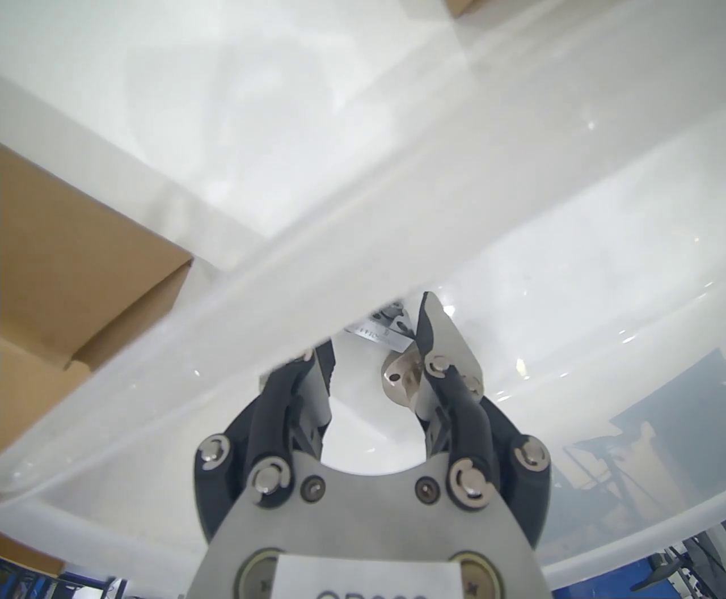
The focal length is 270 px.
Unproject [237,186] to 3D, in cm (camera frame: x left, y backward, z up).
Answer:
(4.7, -10.5, 4.5)

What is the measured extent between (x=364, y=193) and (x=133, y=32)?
9.3 cm

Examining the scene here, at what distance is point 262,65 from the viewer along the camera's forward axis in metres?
0.085

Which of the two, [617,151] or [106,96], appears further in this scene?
[617,151]

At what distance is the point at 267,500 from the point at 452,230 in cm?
11.6

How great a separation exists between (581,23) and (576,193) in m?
0.062

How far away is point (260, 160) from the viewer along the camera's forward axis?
10.0 cm

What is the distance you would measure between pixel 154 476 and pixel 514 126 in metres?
0.327

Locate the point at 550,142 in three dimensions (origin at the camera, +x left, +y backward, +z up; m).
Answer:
(-0.079, -0.106, 0.065)

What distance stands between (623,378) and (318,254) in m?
0.226

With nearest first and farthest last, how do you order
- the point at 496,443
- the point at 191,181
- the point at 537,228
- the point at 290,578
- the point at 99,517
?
the point at 290,578 → the point at 496,443 → the point at 191,181 → the point at 537,228 → the point at 99,517

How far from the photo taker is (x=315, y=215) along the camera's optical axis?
0.380 feet

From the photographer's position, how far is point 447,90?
9.2cm

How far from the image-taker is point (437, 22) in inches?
3.22

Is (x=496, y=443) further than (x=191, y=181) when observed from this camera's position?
No

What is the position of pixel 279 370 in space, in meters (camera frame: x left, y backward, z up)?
(0.027, -0.094, -0.024)

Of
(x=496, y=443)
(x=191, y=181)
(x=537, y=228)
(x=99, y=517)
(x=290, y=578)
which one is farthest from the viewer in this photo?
(x=99, y=517)

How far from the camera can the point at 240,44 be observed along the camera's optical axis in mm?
82

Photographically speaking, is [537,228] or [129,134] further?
[537,228]

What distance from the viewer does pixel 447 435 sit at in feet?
0.243

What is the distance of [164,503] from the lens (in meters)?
0.238

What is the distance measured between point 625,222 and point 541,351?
83 millimetres

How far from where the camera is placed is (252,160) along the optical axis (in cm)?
10.0
